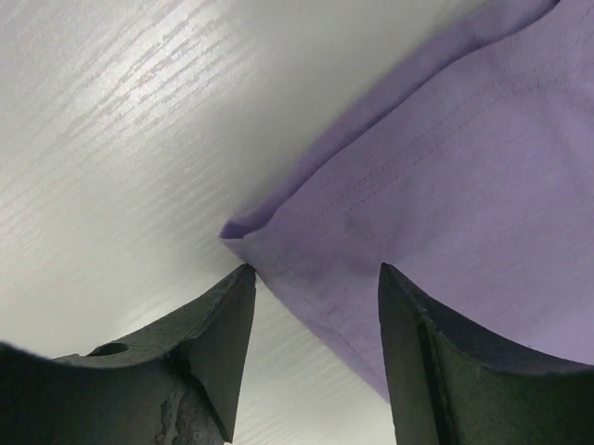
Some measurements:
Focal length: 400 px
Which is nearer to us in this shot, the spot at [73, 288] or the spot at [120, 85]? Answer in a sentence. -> Looking at the spot at [73, 288] and the spot at [120, 85], the camera sits closer to the spot at [120, 85].
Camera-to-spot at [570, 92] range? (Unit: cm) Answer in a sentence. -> The spot at [570, 92] appears at a camera distance of 13.1 cm.
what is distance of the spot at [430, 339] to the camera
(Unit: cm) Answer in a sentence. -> The spot at [430, 339] sits 8.1 cm from the camera.
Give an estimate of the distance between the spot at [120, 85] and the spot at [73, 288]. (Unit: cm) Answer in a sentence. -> As the crow flies, the spot at [120, 85] to the spot at [73, 288] is 7.8 cm.
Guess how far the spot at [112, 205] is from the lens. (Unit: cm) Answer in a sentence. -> The spot at [112, 205] sits 13.8 cm from the camera.
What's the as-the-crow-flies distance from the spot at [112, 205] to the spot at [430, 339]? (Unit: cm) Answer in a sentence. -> Between the spot at [112, 205] and the spot at [430, 339], the distance is 11.1 cm.
